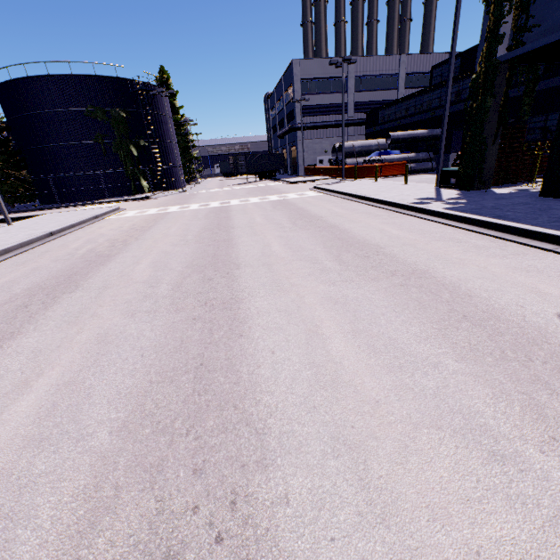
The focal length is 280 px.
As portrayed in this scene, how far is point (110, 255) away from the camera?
919 centimetres

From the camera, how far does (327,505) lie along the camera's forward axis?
79.7 inches

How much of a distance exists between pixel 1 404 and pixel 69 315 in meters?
2.30

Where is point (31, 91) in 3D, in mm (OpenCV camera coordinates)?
(-25110, -19093, 29026)

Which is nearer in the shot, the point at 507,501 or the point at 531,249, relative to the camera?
the point at 507,501

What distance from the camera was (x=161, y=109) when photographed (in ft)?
119

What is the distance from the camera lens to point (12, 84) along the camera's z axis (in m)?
29.1

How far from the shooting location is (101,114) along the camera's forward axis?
3093 centimetres

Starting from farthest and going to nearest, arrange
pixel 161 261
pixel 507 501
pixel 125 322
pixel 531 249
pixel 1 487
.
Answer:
pixel 161 261 → pixel 531 249 → pixel 125 322 → pixel 1 487 → pixel 507 501

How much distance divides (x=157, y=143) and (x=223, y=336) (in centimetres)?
3907

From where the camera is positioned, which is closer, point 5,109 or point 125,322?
point 125,322

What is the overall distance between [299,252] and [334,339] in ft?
13.7

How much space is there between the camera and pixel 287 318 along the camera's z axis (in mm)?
4516

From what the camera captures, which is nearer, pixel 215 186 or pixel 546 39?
pixel 546 39

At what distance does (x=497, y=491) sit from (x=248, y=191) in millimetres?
27553

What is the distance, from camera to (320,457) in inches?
92.8

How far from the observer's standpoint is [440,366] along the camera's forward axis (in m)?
3.21

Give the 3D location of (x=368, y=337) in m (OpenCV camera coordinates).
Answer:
(1.19, 0.78, 3.84)

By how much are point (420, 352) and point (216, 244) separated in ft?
24.0

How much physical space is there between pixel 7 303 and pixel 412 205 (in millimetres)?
12701

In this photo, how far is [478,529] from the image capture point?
1.82m

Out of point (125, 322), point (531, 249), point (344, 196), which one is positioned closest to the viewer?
point (125, 322)

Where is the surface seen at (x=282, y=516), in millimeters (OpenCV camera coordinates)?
(19, 1655, 1984)
